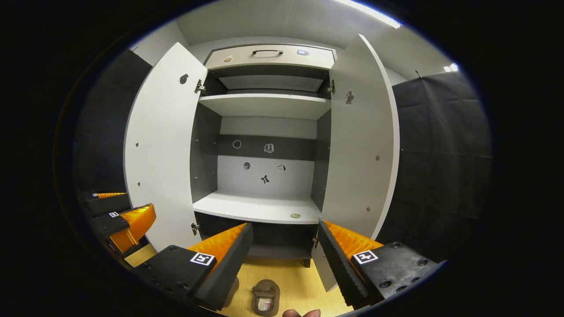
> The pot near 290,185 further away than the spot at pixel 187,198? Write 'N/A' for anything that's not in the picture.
N/A
> how far apart the spot at pixel 176,211 and the shoe cabinet near 260,207
Write 'N/A' for anything that's not in the picture.
318 mm
